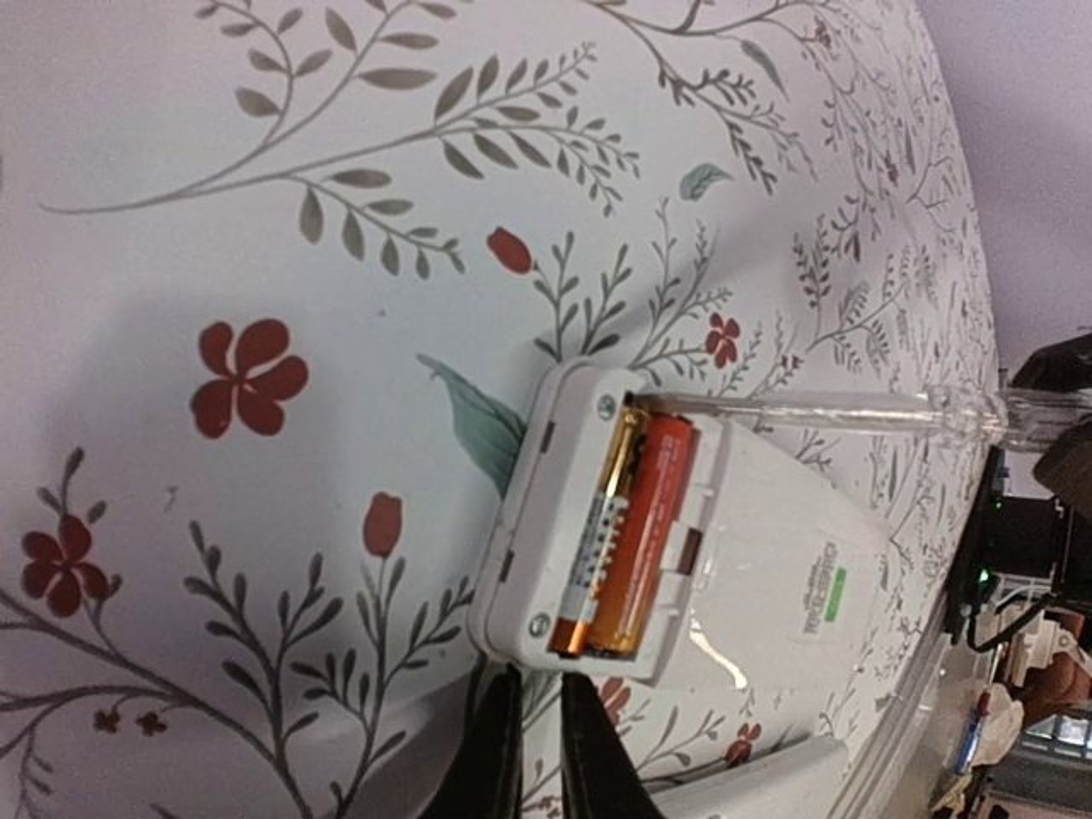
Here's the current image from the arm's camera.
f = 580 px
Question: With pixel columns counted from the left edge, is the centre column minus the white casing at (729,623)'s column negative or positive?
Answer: negative

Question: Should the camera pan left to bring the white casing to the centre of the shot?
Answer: no

